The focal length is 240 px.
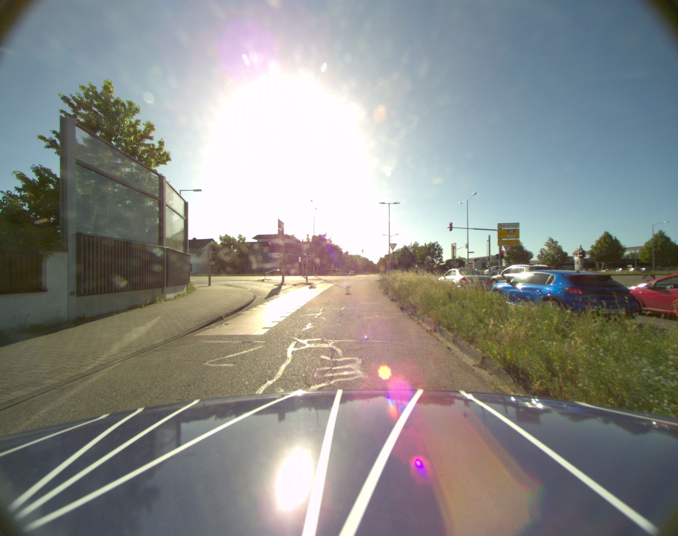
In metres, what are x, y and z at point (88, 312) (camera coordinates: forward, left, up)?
(7.00, 7.39, -1.22)

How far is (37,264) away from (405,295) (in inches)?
440

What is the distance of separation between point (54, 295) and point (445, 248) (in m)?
81.2

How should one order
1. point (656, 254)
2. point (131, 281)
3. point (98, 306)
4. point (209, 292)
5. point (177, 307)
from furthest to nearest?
1. point (656, 254)
2. point (209, 292)
3. point (177, 307)
4. point (131, 281)
5. point (98, 306)

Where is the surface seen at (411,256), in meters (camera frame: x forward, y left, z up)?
(74.73, -22.18, 4.44)

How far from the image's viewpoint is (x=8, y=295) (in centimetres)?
536

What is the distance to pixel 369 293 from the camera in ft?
49.9

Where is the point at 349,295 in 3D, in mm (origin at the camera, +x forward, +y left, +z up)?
(14398, -581, -1479)

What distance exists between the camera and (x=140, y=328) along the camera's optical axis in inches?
261

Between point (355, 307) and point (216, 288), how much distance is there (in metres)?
13.4

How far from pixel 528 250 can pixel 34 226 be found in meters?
72.4

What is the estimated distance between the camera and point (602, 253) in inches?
2213

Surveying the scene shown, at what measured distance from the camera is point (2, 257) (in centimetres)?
528

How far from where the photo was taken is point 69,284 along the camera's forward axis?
6.41 m

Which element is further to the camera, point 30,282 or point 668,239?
point 668,239

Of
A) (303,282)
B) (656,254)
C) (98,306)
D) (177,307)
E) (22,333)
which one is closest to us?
(22,333)

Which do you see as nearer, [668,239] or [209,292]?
[209,292]

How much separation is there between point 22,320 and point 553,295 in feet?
43.6

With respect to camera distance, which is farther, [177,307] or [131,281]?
[177,307]

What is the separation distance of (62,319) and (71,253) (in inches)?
69.1

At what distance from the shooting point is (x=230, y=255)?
58300 millimetres

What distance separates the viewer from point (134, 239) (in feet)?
29.3

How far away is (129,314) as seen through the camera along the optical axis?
26.8ft
